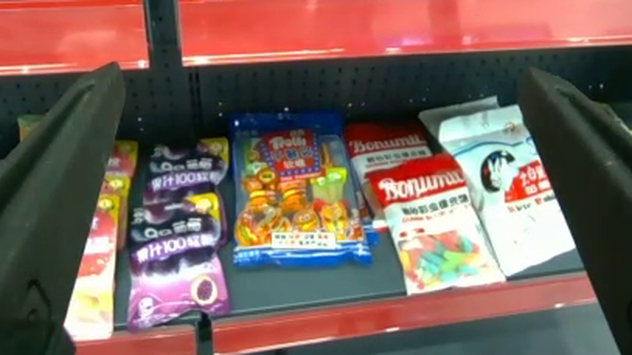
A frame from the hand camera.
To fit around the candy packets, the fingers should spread 16 centimetres.
